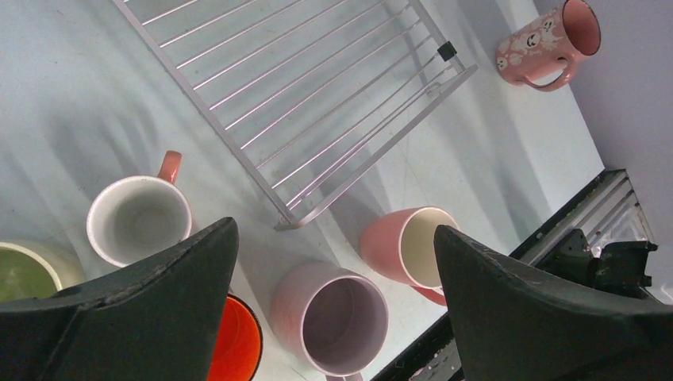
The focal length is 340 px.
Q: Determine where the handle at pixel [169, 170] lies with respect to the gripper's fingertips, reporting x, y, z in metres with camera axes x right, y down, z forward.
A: [-0.137, -0.035, 0.130]
